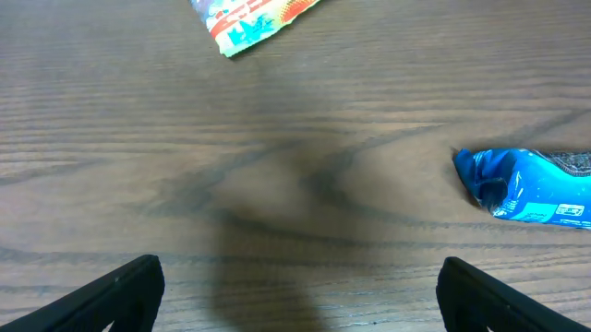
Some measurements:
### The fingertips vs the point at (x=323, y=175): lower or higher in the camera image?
lower

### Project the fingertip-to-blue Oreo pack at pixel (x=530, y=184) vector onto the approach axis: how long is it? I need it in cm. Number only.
7.2

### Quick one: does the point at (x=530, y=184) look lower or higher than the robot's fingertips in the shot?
higher

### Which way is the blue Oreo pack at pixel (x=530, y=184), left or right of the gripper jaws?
right

